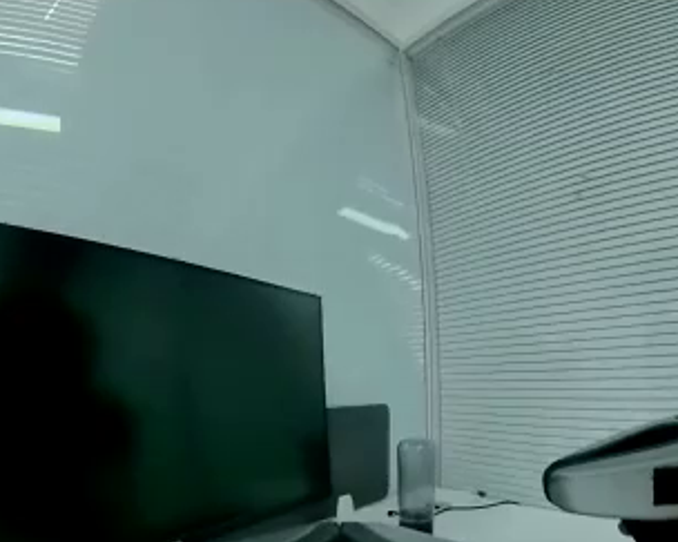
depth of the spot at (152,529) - 278 mm
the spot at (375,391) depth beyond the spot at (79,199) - 289 mm
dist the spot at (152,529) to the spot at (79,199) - 538 mm
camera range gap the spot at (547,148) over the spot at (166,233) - 250 mm
